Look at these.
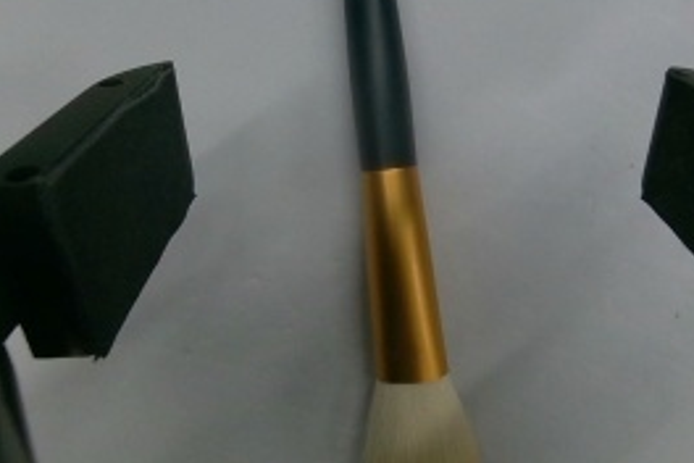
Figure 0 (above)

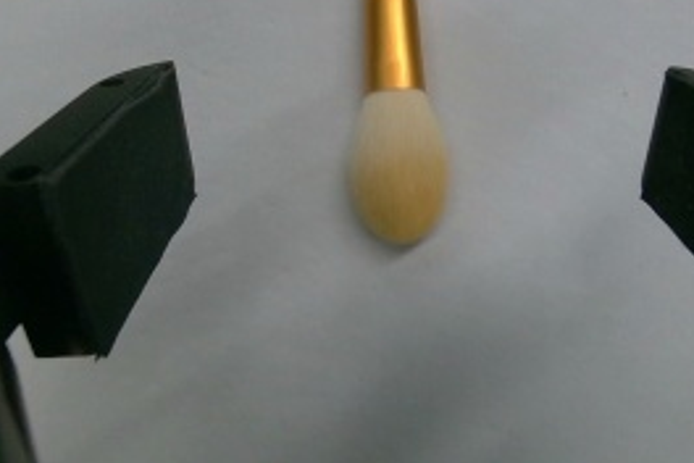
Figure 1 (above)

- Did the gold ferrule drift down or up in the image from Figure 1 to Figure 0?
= down
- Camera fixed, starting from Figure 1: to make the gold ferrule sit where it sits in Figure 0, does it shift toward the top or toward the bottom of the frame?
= toward the bottom
